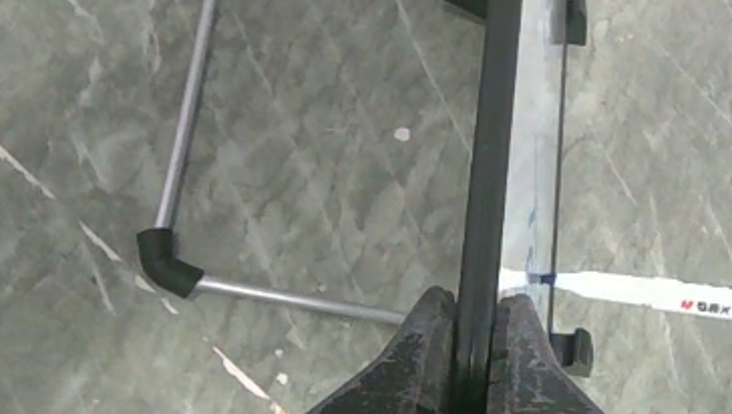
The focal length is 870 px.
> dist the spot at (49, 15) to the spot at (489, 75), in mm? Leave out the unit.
217
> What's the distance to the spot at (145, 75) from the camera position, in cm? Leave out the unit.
31.9
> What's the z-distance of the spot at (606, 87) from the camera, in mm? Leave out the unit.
422
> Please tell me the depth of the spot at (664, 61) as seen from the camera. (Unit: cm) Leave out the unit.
44.7
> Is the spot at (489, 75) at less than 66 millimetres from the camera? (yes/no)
No.
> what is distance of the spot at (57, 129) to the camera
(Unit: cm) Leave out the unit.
30.0
